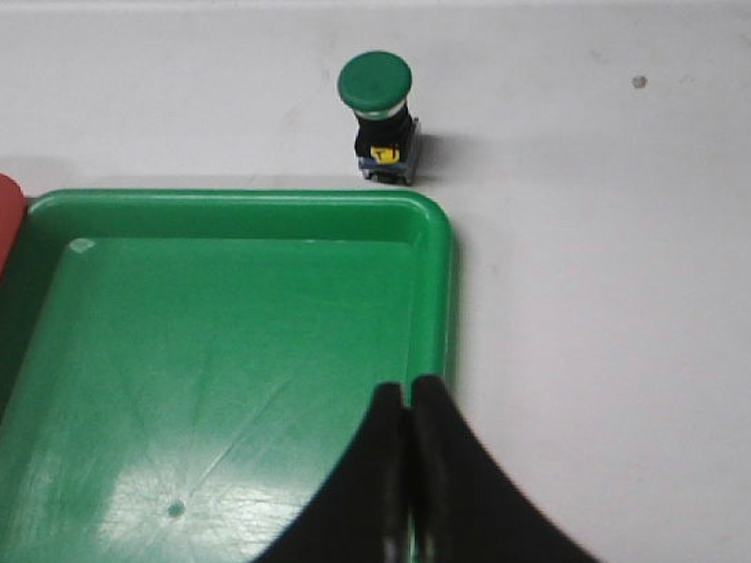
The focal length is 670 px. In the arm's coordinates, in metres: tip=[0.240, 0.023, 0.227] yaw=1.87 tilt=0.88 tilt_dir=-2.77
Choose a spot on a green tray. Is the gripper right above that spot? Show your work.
Green tray: at (183, 352)
Spot straight below the gripper: (466, 559)
Offset right in the image ≈ -0.146 m
Offset up in the image ≈ 0.105 m
Image right, in the arm's axes = (cos(yaw), sin(yaw)) = (cos(1.87), sin(1.87)) = (-0.295, 0.956)
Image up, in the arm's axes = (-sin(yaw), cos(yaw)) = (-0.956, -0.295)
Move = offset right × image right + offset up × image up = -0.146 × (-0.295, 0.956) + 0.105 × (-0.956, -0.295) = (-0.057, -0.171) m
Target = tip + move = (0.240, 0.023) + (-0.057, -0.171) = (0.183, -0.148) m
Distance to move = √((-0.057)² + (-0.171)²) = 0.180 m
Lined up (within 0.02 m)? 0.180 ≥ 0.02, so no
